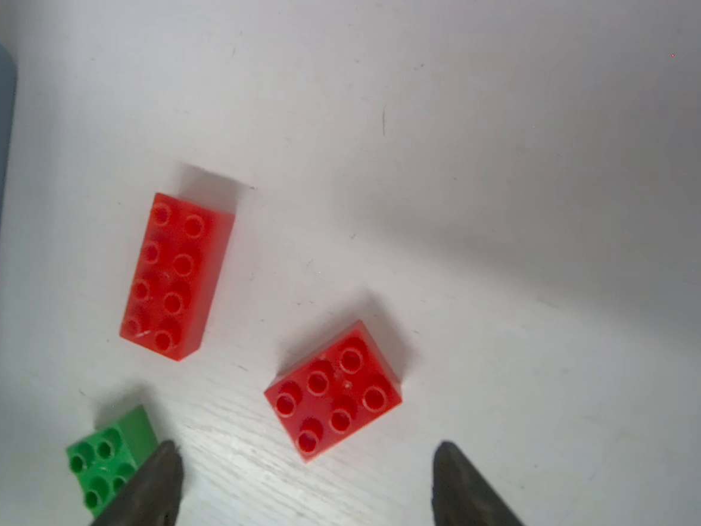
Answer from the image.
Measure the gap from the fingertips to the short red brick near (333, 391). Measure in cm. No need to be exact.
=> about 7 centimeters
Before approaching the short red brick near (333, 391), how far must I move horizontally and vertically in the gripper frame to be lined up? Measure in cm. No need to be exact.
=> 1 centimeter right / 4 centimeters down
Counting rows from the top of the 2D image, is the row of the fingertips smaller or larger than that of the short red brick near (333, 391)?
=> larger
